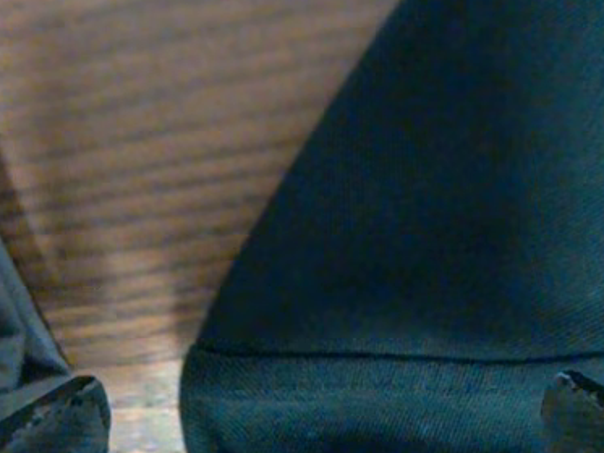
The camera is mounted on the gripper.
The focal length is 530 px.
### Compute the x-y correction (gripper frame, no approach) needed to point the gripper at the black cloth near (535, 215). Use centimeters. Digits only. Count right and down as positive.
+4.5, -2.3

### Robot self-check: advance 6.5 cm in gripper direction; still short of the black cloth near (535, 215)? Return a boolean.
false

